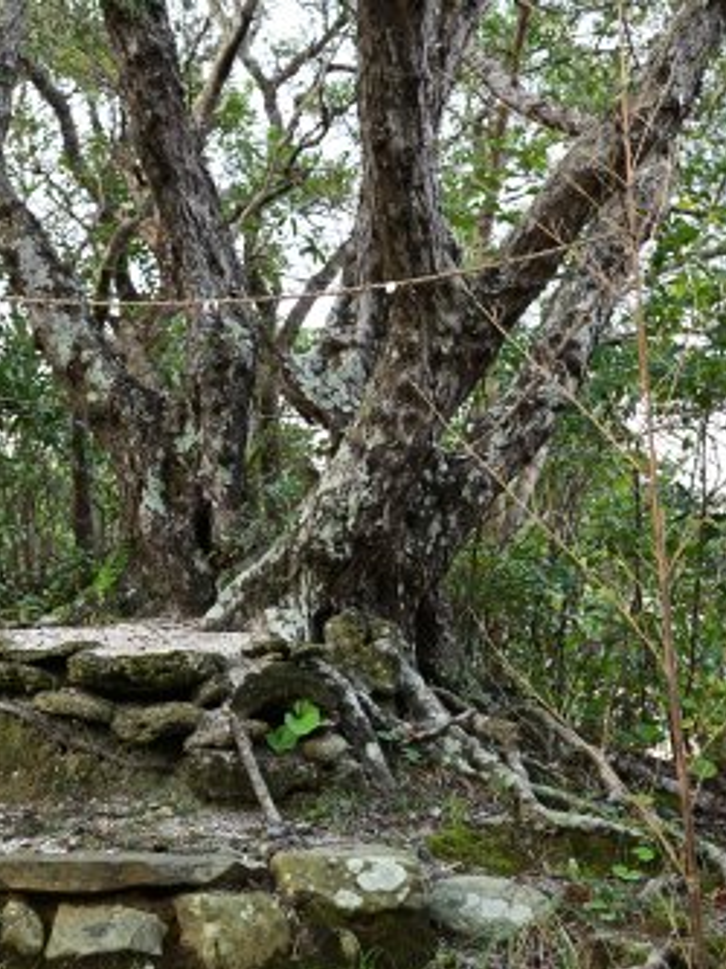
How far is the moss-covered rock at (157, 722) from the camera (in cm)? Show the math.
Opposite edges: (110, 726), (204, 718)
Real size: about 33.5 cm
Apparent size = sqrt((204 - 110)^2 + (726 - 718)^2) = 94 px
Focal length: about 1370 px
Distance from the camera = focal length * real size / apparent size = 1370 * 33.5 / 94 = 488.2 cm
